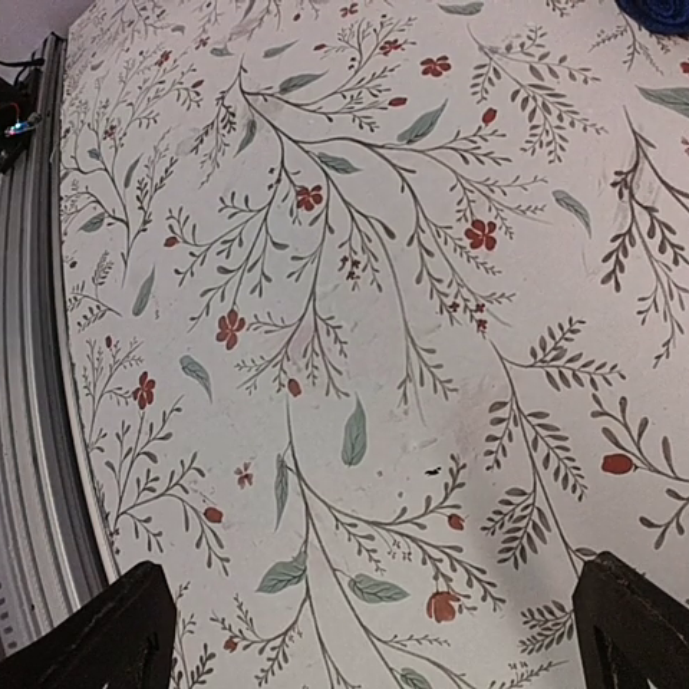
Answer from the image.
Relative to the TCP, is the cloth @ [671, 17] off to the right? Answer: yep
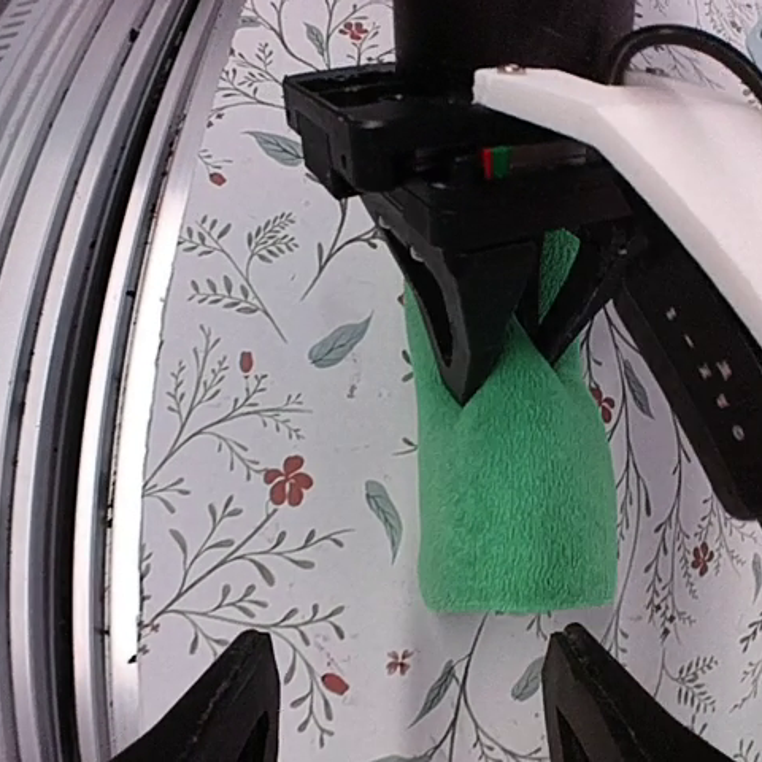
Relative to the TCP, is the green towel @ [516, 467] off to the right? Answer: yep
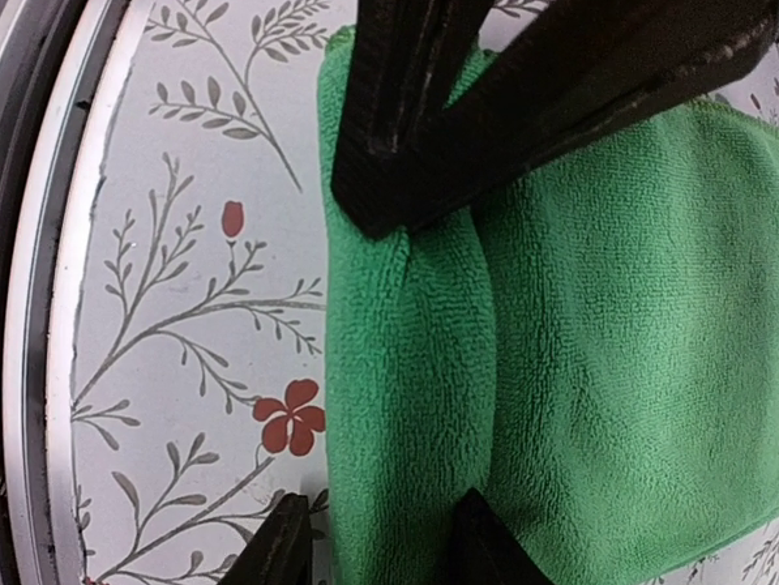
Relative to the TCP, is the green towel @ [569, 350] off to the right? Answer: yep
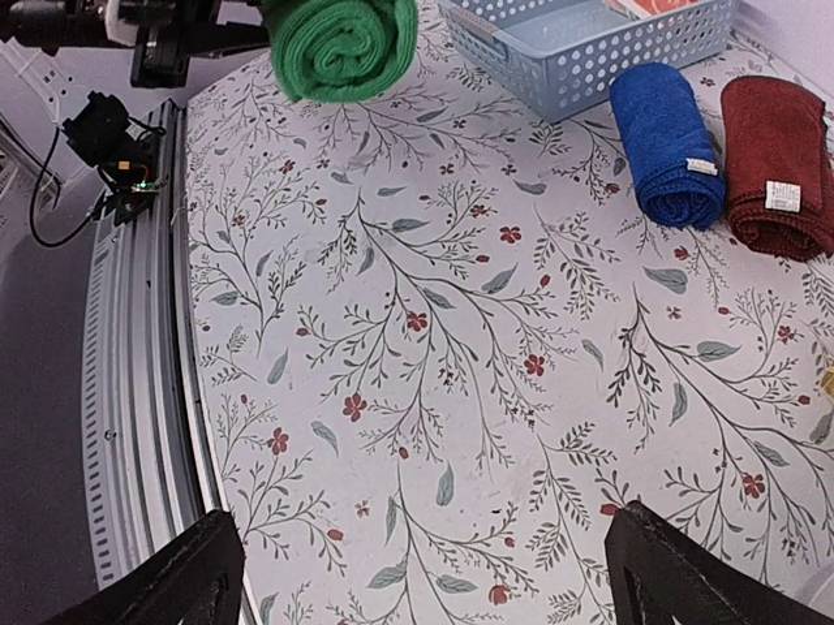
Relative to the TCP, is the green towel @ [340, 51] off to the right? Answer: nope
